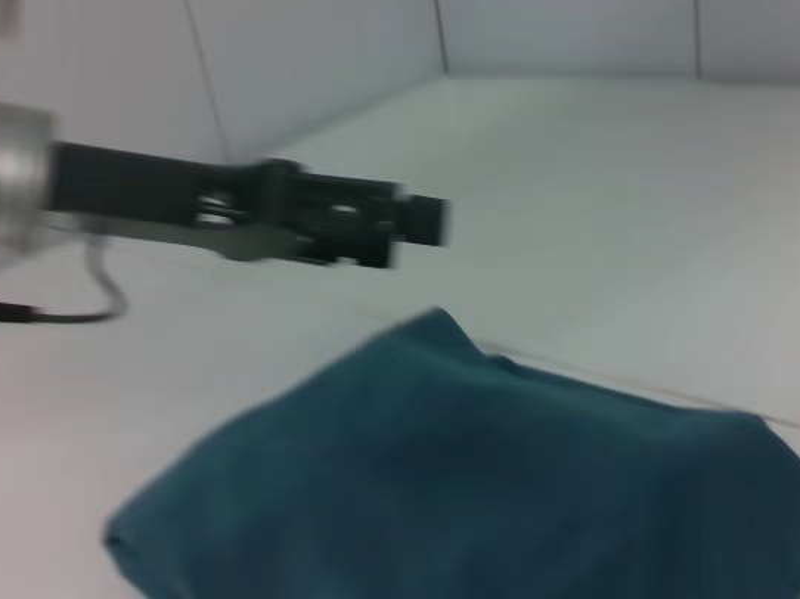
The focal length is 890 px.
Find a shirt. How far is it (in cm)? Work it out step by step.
Position in the image: (492, 483)
Opposite edges: (186, 453), (794, 453)
Size in the image = 794 - 186 = 608 px
Actual size: about 31.6 cm
Depth = focal length * actual size / size in the image = 890 * 31.6 / 608 = 46.3 cm
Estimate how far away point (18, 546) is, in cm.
46.3
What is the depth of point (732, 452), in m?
0.425
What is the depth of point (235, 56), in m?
1.042
